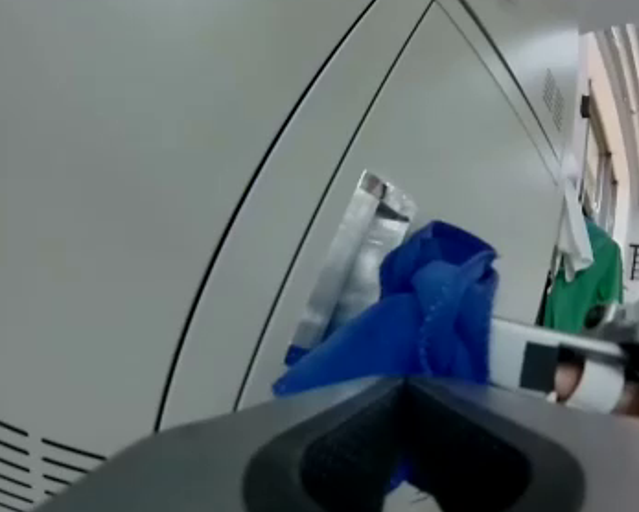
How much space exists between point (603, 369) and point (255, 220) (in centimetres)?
15.7

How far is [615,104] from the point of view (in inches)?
87.30

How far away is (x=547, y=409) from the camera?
60 mm

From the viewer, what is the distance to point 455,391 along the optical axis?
8.2 cm

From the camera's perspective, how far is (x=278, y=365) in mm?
133

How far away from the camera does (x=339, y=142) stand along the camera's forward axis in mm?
131

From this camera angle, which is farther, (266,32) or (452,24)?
(452,24)

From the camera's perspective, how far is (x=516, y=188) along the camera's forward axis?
0.21 metres

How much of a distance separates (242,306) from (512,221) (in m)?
0.23

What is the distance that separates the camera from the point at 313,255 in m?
0.13

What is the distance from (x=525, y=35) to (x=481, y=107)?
0.16m

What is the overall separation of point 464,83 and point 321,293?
0.18 metres

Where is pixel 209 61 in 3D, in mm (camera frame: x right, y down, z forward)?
(-49, -78, 101)

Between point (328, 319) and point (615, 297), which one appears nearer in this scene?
point (328, 319)

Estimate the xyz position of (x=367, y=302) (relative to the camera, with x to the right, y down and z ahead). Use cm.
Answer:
(2.6, 2.6, 15.0)

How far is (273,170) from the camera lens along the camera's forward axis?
0.12 metres

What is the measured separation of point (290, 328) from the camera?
0.436 feet

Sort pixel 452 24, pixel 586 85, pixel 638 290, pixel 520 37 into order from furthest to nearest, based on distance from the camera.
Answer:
pixel 638 290 > pixel 586 85 > pixel 520 37 > pixel 452 24

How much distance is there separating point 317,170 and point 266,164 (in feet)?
0.08

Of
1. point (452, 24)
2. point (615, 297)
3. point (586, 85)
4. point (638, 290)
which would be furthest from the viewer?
point (638, 290)

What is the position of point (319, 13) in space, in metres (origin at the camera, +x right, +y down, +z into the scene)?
(-0.007, -0.121, 0.114)

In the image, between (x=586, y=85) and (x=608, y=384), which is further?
(x=586, y=85)

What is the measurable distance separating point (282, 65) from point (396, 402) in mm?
150
